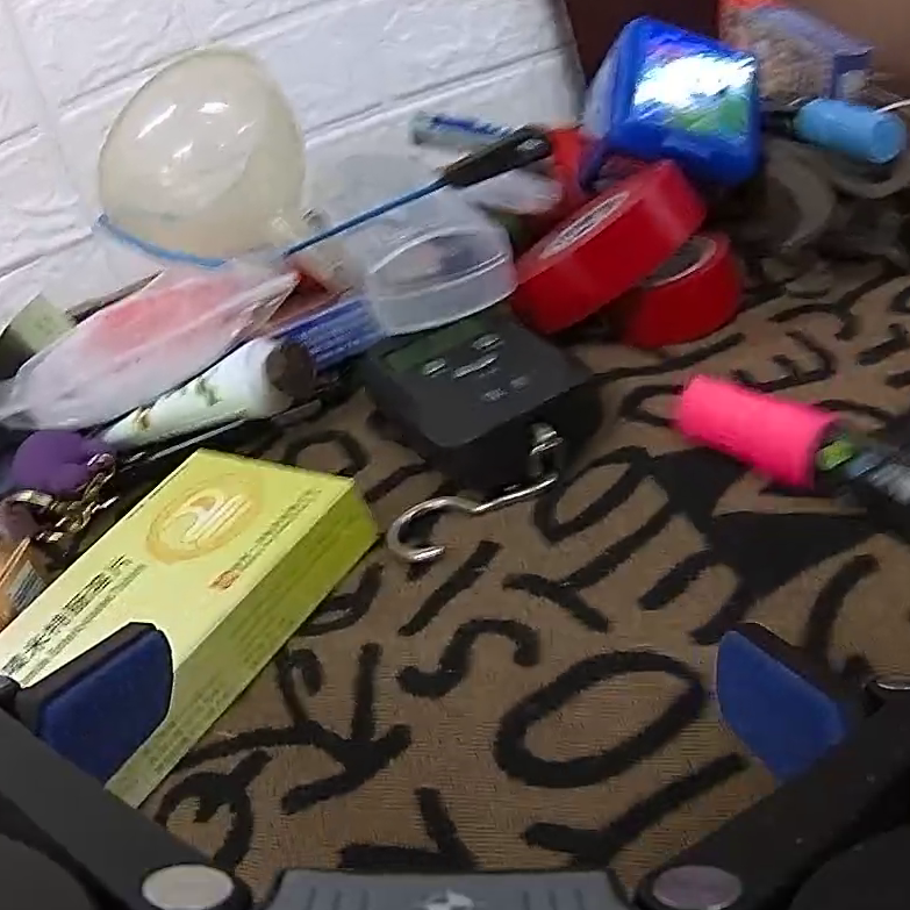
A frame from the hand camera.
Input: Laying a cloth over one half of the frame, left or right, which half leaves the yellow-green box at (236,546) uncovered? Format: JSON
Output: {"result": "right"}
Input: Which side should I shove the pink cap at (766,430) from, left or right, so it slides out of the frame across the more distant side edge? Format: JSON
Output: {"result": "right"}
